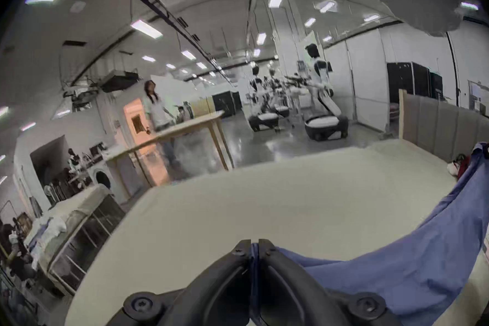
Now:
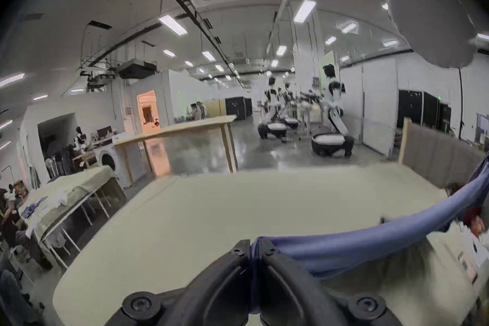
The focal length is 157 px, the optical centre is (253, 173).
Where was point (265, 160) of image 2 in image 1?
[262, 153]
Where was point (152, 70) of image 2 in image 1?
[134, 78]
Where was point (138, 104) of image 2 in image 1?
[126, 116]
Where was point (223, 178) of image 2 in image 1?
[219, 178]
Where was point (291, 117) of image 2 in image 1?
[281, 105]
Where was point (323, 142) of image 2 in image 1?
[317, 125]
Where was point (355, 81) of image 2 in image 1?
[341, 60]
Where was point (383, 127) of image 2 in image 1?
[377, 102]
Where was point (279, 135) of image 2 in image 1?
[272, 125]
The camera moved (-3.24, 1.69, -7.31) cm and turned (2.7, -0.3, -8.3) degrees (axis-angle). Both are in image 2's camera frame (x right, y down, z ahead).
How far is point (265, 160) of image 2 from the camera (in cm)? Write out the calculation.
Match in image 1: (262, 153)
Lens distortion: small
Without the rotation = (262, 153) rotated by (-2.7, 0.3, 8.3) degrees = (265, 162)
Parallax in y = 162 - 160 = 2 px, too small to triangulate
Estimated depth: about 252.2 cm
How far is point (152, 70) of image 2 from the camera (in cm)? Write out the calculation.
Match in image 1: (134, 78)
Lens distortion: too large to triangulate
Estimated depth: about 485.7 cm
